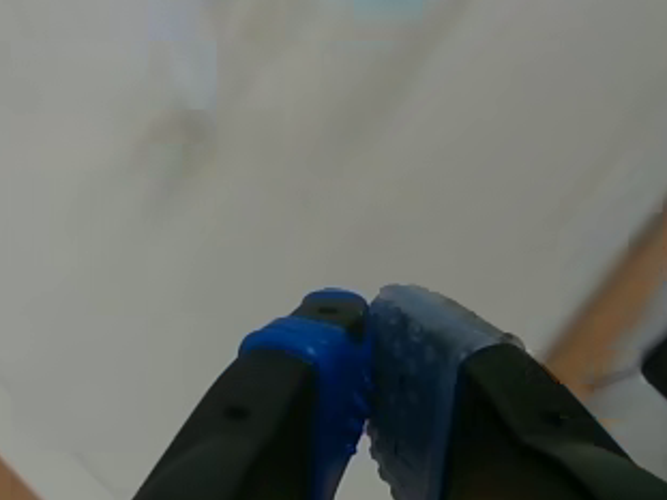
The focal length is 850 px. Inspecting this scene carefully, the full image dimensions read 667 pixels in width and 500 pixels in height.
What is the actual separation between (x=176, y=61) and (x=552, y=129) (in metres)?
0.133

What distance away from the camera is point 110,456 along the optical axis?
27.3 cm

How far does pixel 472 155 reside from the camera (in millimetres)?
281

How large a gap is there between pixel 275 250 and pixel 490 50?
98 millimetres

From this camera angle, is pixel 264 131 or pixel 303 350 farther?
pixel 264 131

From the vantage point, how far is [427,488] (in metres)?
0.112

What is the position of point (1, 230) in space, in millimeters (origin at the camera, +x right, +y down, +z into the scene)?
(-120, -7, 299)

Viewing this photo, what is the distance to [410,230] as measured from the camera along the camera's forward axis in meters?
0.278

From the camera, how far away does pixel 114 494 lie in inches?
10.59

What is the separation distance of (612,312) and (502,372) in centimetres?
18.2

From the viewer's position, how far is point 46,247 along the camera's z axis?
29.5 cm

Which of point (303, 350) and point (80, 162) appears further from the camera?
point (80, 162)

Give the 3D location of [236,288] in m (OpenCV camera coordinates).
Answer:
(-0.032, 0.013, 0.281)

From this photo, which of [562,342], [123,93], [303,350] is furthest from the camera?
[123,93]

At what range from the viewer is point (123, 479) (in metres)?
0.270

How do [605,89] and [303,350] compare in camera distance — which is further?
[605,89]

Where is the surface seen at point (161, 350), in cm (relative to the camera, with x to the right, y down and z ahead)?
(-5.8, 3.4, 28.0)

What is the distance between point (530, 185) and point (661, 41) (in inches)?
2.50

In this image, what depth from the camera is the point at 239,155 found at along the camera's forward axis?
0.965ft

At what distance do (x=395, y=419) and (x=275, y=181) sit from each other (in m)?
0.177

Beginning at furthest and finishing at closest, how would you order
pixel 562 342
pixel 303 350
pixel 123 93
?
pixel 123 93, pixel 562 342, pixel 303 350

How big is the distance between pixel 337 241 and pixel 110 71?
108 millimetres

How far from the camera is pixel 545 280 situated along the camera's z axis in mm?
268
